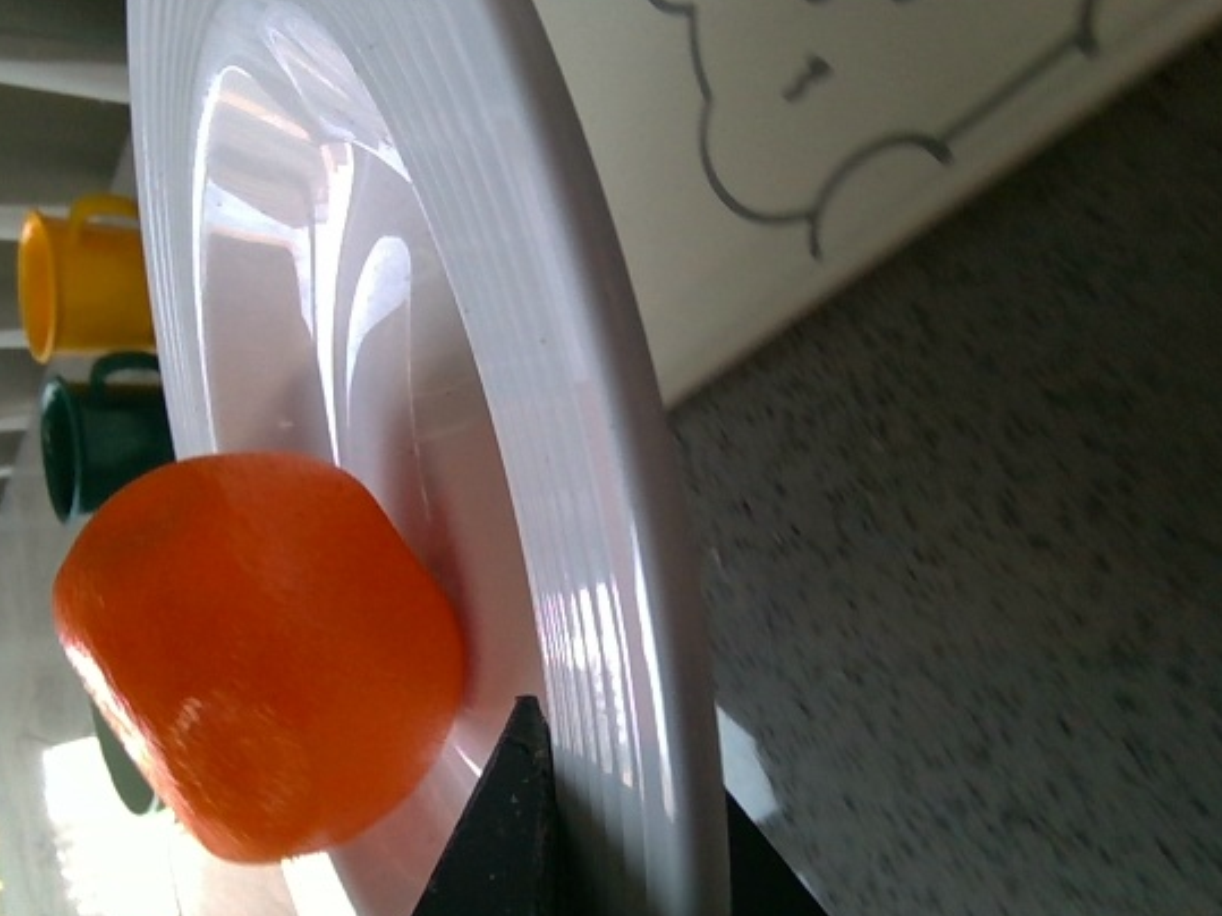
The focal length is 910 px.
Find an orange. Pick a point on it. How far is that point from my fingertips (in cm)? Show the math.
Where the fingertips would meet: pixel (590, 723), depth ≈ 10.0 cm
Orange: pixel (255, 629), depth ≈ 13.4 cm
Forward = object depth − fingertip depth = 13.4 − 10.0 = 3.4 cm
Right of the fingertips ≈ -4.7 cm
Down from the fingertips ≈ -0.6 cm
Distance = √(forward² + right² + down²) = √(3.4² + (-4.7)² + (-0.6)²) = 5.8 cm
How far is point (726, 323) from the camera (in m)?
0.20
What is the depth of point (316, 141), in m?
0.15
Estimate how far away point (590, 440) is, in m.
0.06
